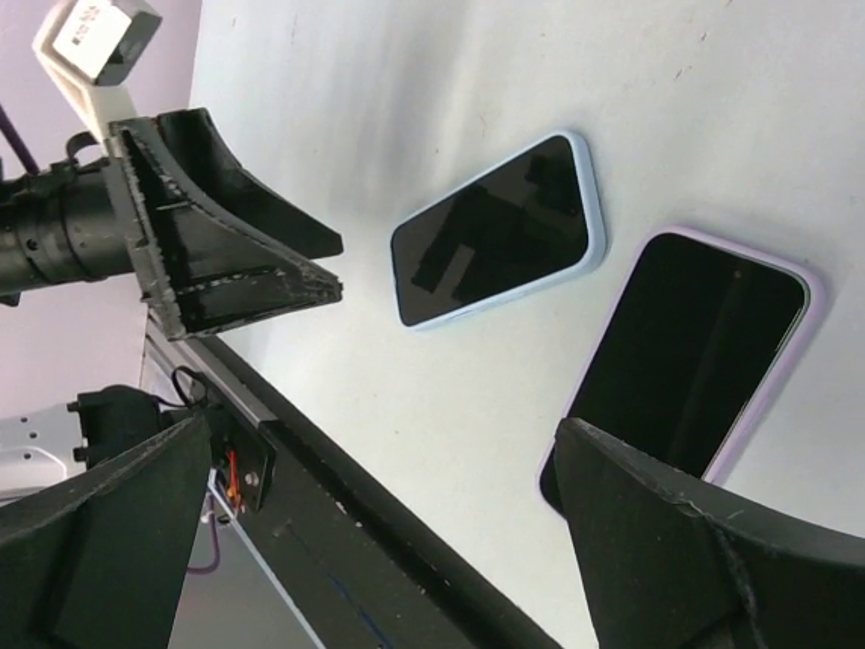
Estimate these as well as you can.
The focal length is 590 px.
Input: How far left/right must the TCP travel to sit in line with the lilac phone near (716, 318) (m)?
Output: 0.135 meters to the right
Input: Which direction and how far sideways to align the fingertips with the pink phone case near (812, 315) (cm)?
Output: 15.9 centimeters to the right
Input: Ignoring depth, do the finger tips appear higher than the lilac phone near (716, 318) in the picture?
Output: no
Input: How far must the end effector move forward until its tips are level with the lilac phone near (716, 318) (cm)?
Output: 8.3 centimeters
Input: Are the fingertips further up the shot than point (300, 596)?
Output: yes
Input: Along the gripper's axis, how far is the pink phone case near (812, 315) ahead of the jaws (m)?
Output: 0.069 meters
